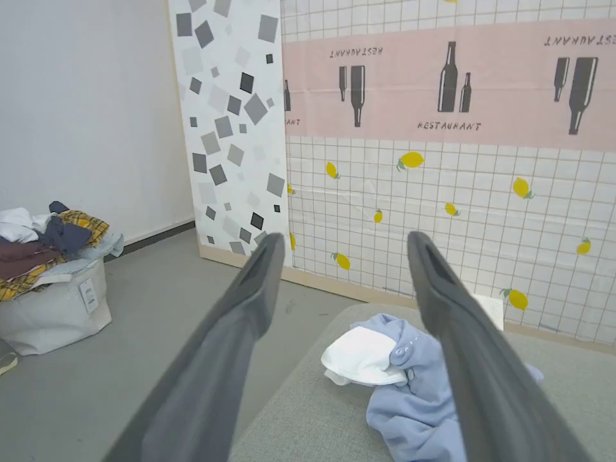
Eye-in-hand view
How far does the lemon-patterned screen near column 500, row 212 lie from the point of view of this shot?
85.5 cm.
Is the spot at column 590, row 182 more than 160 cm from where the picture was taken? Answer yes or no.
No.
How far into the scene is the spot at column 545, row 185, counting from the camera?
77.9 cm.
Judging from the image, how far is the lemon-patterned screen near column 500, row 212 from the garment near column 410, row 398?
73.1 cm.
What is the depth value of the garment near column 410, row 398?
32.6 cm.
